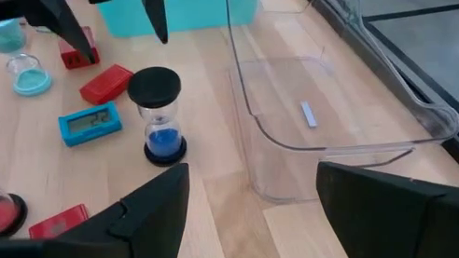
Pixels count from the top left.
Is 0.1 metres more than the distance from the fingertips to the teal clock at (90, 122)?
no
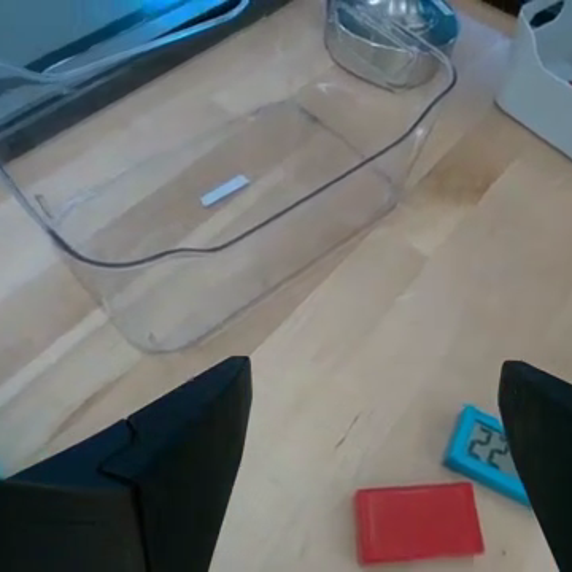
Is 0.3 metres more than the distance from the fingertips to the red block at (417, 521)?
yes
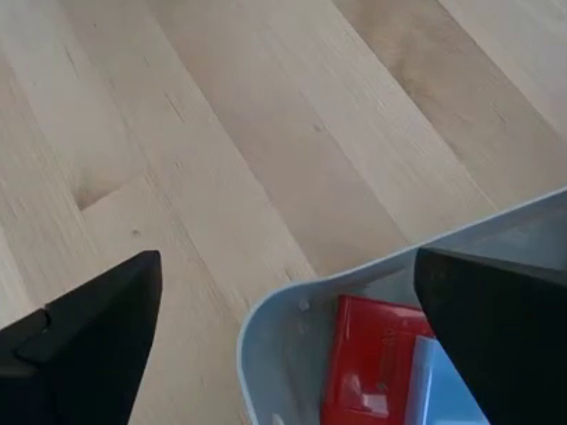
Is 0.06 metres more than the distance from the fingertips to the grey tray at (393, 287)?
no
